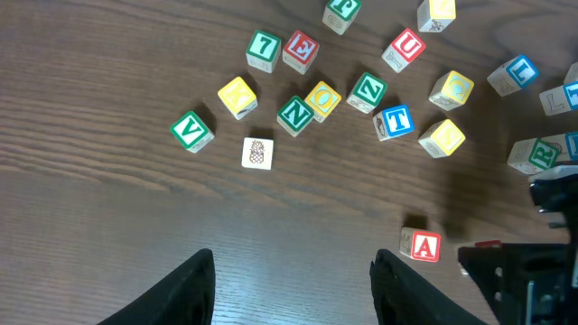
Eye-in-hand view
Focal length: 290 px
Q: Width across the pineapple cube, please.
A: approximately 3.2 centimetres
